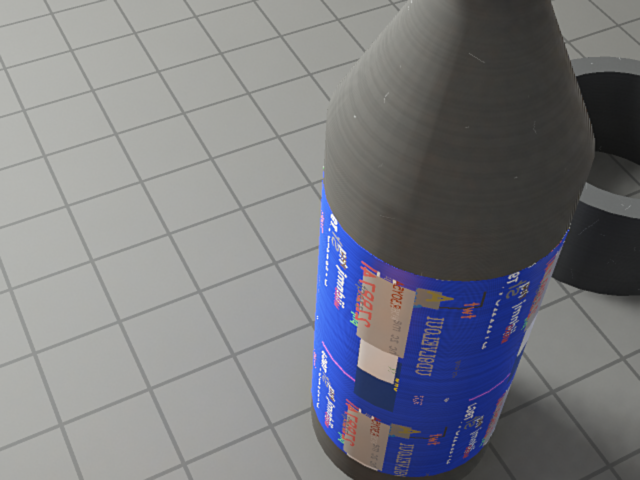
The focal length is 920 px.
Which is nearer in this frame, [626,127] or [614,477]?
[614,477]

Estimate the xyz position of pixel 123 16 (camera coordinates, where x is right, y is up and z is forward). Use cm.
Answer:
(-10.5, 12.0, 49.2)

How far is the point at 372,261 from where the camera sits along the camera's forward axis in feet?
0.766

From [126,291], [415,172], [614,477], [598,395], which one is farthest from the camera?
[126,291]

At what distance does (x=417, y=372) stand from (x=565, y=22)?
30.7cm

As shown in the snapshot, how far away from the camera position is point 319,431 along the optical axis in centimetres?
32.8

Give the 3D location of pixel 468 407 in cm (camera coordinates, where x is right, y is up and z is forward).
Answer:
(4.5, -5.1, 28.0)

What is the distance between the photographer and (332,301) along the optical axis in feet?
0.868

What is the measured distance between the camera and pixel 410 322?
0.244m

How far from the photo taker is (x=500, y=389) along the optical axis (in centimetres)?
28.5

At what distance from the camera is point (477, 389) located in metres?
0.273

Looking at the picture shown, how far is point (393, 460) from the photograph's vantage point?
30.3cm

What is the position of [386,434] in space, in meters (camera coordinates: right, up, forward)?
(0.021, -0.062, 0.292)

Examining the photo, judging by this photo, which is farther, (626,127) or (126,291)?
(626,127)

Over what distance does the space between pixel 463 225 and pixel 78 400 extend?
19.0 cm

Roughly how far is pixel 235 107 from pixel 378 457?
20.8cm

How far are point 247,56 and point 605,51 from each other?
18.9 centimetres

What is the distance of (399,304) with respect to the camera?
240mm

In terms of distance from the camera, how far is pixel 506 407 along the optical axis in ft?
1.137

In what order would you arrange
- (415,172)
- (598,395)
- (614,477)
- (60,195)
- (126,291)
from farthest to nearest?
(60,195) → (126,291) → (598,395) → (614,477) → (415,172)

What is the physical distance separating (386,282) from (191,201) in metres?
0.190

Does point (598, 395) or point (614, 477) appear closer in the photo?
point (614, 477)

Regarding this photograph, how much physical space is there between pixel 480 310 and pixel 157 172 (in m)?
0.220
